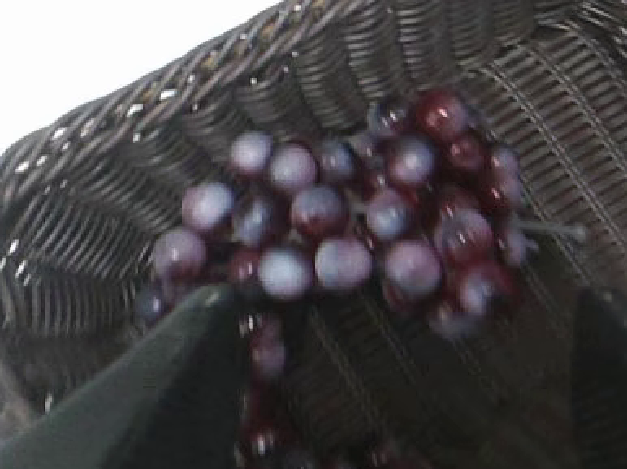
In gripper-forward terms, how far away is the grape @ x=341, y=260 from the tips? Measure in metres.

The grape @ x=341, y=260 is 0.133 metres ahead.

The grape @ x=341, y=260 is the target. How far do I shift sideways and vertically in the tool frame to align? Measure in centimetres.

The gripper should go 2.0 centimetres left and 6.1 centimetres down.

